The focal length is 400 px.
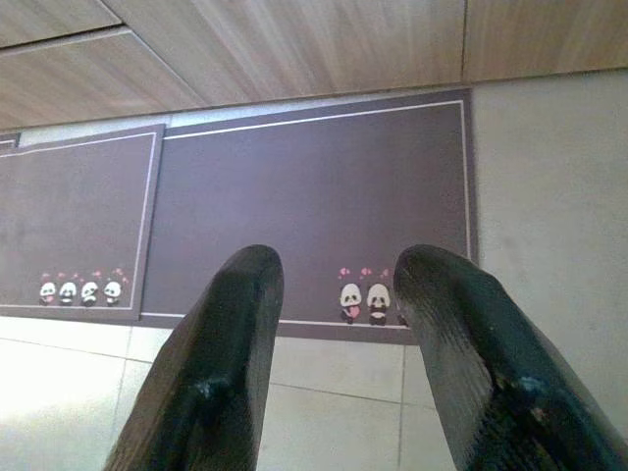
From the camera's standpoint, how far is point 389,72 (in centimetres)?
76.7

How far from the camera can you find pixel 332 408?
682 millimetres

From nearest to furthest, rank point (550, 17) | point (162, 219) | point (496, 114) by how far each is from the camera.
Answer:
point (550, 17) < point (496, 114) < point (162, 219)

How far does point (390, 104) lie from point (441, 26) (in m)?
0.20

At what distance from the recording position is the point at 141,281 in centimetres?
86.9

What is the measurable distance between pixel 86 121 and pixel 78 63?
279 millimetres

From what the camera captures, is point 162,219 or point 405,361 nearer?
point 405,361

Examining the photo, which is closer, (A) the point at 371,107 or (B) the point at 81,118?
(A) the point at 371,107

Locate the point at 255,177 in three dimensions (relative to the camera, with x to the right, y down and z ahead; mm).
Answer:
(-133, -125, 867)

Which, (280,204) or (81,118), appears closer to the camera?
(280,204)

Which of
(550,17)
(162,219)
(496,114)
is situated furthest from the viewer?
(162,219)

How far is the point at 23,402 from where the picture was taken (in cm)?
88.3

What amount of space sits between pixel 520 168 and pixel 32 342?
1.10 m

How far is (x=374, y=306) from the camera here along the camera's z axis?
71.1 cm

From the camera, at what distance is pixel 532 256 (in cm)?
66.4

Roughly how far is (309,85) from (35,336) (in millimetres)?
845

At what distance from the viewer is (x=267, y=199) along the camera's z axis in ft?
2.76

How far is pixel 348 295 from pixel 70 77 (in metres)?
0.74

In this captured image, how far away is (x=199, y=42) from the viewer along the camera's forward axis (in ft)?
2.43

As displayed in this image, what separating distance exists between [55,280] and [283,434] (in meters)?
0.66

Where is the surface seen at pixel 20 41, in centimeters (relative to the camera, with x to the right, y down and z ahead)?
(-56.8, -37.0, 76.1)

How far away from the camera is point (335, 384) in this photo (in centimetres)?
69.2

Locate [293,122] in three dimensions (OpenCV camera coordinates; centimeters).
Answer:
(-5.1, -24.7, 87.6)
